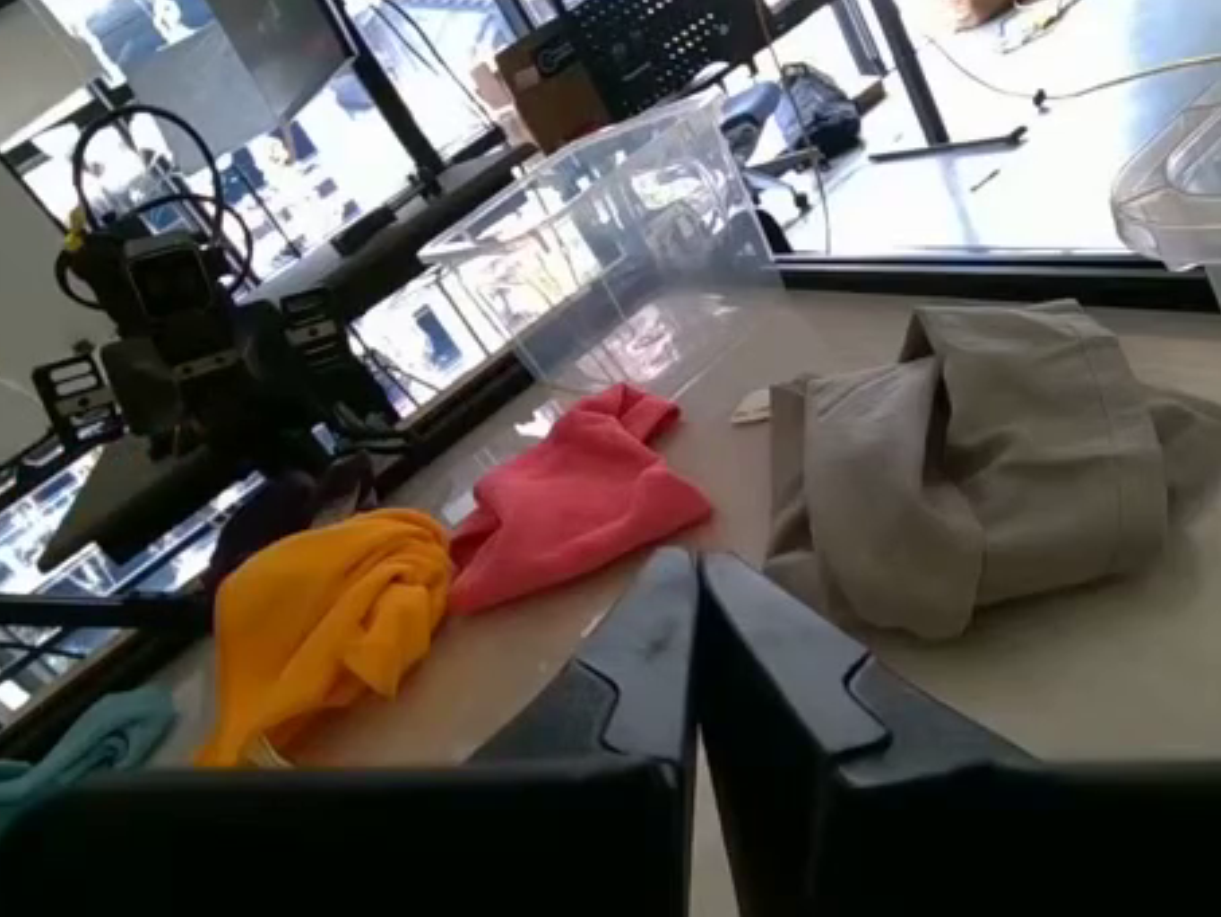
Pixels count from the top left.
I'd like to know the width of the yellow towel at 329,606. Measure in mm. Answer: 100mm
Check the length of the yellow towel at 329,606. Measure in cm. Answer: 14.3cm
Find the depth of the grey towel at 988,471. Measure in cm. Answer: 31.1cm
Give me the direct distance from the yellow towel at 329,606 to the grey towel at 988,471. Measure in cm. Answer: 35.1cm
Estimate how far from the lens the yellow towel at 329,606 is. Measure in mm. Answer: 487mm
